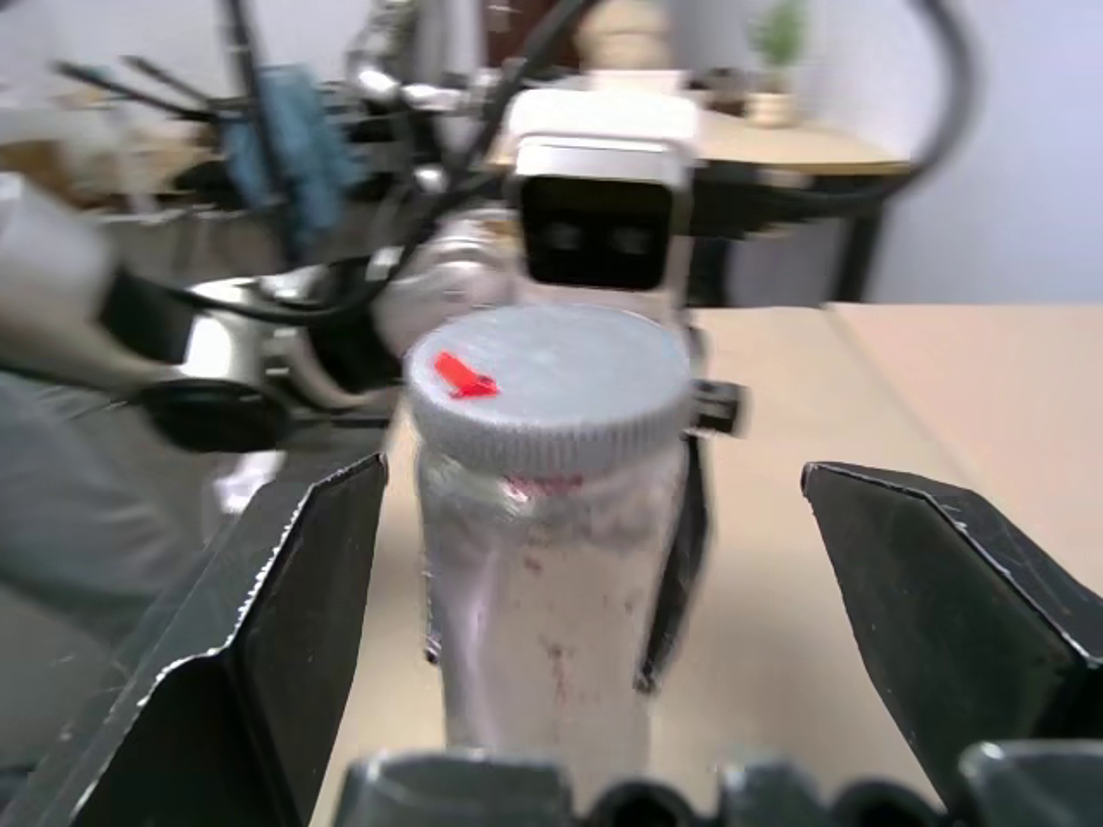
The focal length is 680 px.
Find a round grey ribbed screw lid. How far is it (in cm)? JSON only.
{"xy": [595, 379], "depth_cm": 10.3}
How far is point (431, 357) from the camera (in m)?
0.110
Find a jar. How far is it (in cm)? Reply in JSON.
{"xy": [554, 409], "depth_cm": 9.5}
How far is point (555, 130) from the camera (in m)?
0.165
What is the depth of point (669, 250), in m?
0.171
